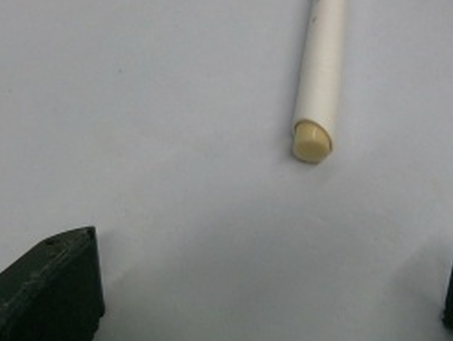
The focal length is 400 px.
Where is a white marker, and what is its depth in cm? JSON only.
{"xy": [319, 74], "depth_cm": 12.8}
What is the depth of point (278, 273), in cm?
10.8
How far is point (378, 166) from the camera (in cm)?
12.2
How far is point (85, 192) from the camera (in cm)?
11.8
